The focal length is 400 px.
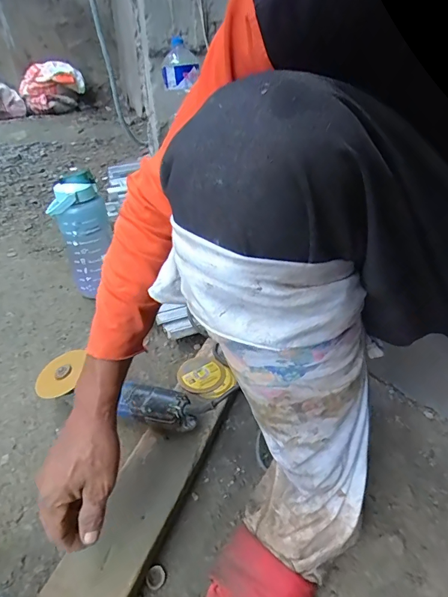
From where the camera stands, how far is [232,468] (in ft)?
2.008

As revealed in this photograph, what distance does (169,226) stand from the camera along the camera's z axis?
0.396 metres

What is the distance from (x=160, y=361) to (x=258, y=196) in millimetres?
633

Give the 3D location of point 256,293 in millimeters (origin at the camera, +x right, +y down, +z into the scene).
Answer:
(18, -3, 218)

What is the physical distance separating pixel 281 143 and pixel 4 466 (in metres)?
0.667

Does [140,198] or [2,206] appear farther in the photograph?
[2,206]

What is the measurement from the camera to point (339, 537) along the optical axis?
0.432 meters

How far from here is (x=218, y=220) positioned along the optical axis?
201 millimetres

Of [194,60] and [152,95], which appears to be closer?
[194,60]

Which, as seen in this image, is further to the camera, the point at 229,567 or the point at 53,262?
the point at 53,262

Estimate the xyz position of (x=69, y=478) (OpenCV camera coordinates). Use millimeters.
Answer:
(-151, 177, 388)

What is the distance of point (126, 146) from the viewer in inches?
80.54

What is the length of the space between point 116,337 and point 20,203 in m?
1.332

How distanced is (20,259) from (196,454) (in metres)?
0.912

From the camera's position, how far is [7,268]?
44.75 inches

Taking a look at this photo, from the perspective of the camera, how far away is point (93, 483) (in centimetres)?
39.4

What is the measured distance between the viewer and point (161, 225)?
15.54 inches

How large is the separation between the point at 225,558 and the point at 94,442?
226 millimetres

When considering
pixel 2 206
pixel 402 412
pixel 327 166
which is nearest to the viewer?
pixel 327 166

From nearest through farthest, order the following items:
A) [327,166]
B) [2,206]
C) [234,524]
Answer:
[327,166]
[234,524]
[2,206]

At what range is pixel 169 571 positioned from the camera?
0.499 meters

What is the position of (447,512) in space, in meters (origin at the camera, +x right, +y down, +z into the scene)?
(0.313, 0.299, 0.553)

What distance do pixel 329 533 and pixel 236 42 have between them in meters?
0.479
